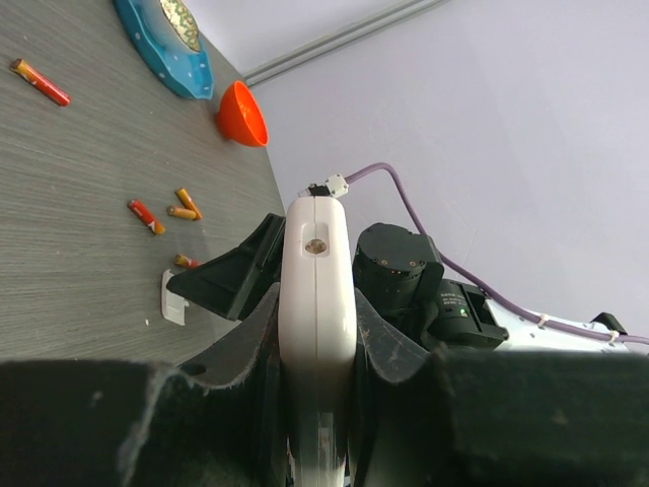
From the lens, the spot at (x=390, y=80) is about 89 cm away.
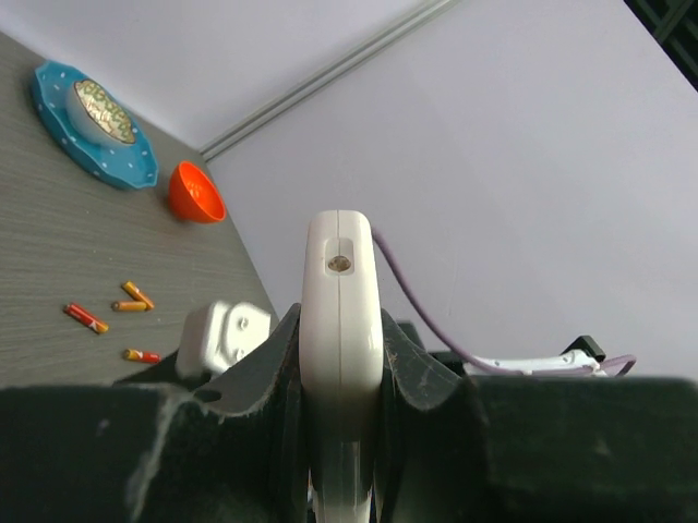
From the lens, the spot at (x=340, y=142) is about 95 cm away.
